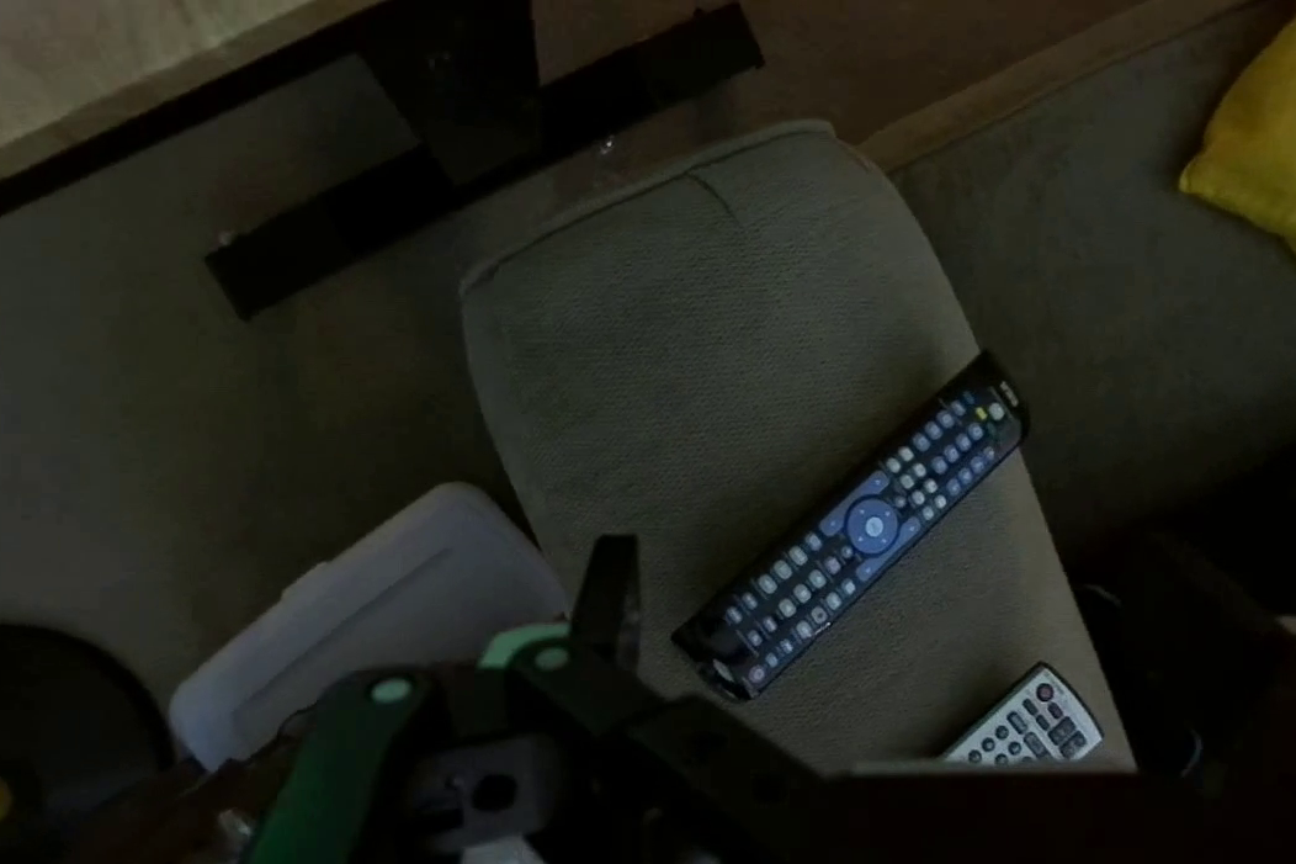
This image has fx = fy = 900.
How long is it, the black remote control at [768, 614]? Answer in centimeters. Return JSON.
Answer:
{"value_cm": 20.7}
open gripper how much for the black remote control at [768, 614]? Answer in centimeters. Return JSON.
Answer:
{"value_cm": 4.5}
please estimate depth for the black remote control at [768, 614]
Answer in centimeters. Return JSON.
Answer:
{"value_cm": 40.4}
